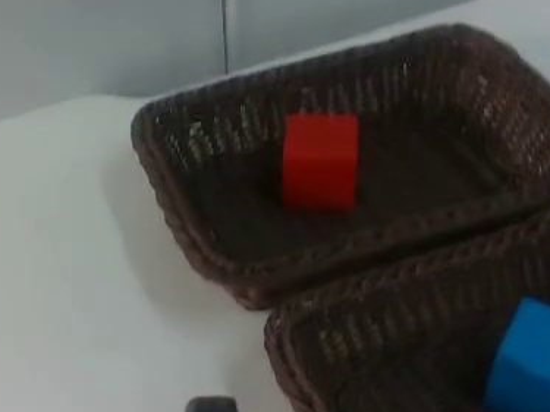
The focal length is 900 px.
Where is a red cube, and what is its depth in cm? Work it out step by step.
Pixel: (320, 147)
Edges: (317, 207), (322, 115)
Apparent span = √((322 - 317)² + (207 - 115)²) = 92 px
Physical span ≈ 6.5 cm
Depth = focal length · physical span / apparent span = 900 · 6.5 / 92 = 63.6 cm
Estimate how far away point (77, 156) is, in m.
0.733
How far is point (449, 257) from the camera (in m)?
0.548
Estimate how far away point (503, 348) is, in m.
0.497
